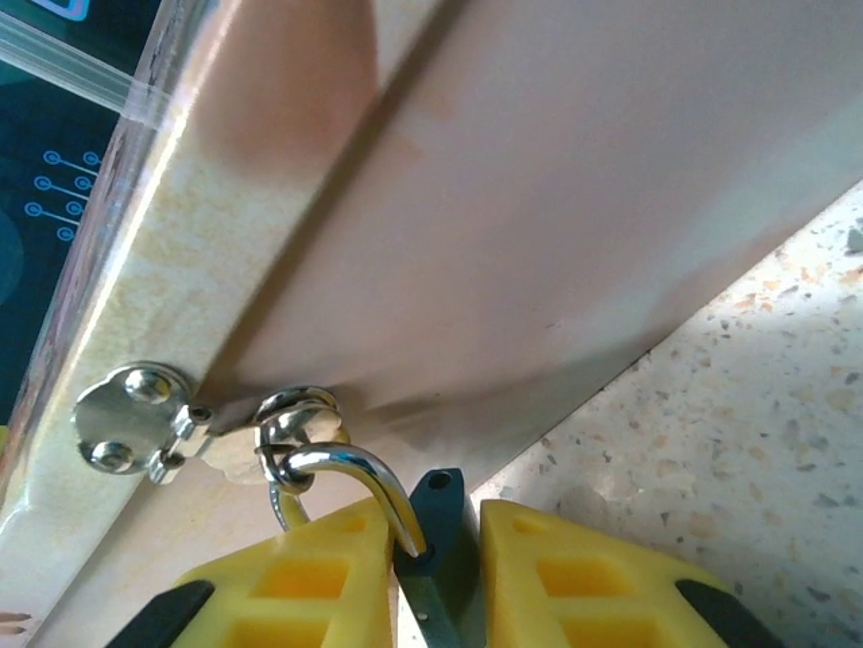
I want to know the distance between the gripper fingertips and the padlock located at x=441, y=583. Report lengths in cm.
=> ~1.3 cm
